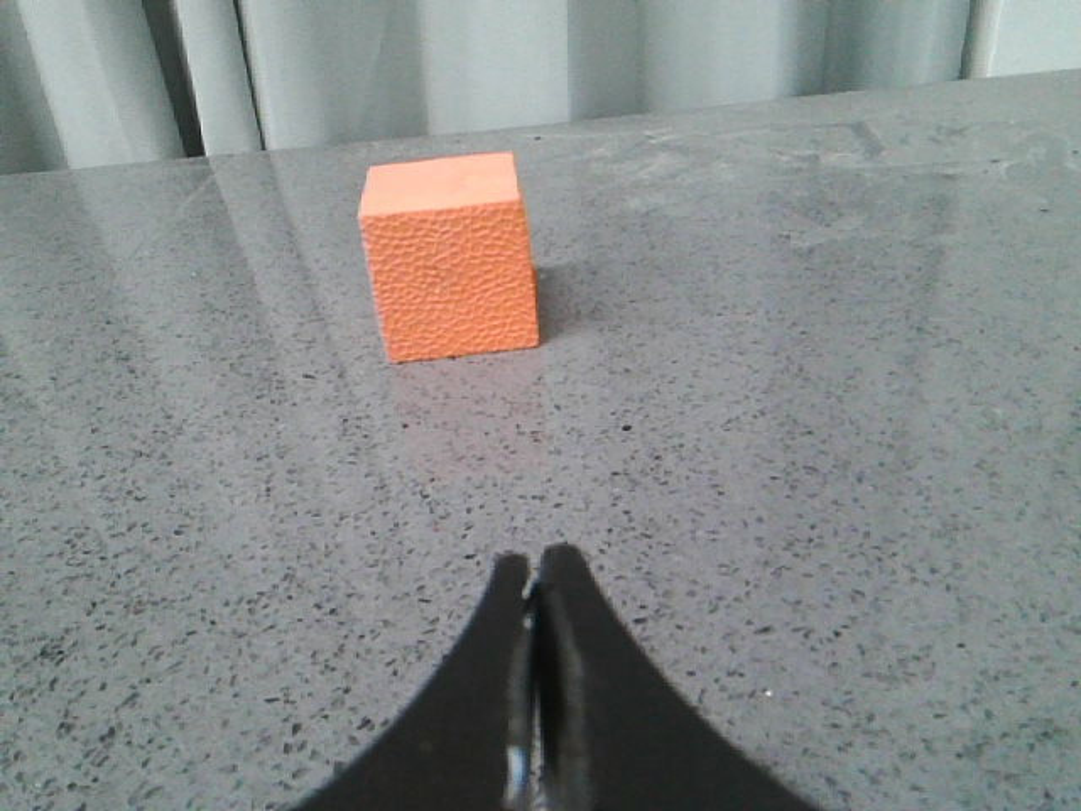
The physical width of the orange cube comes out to 58 millimeters.
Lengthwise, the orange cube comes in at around 83 millimeters.
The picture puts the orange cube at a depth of 299 millimeters.
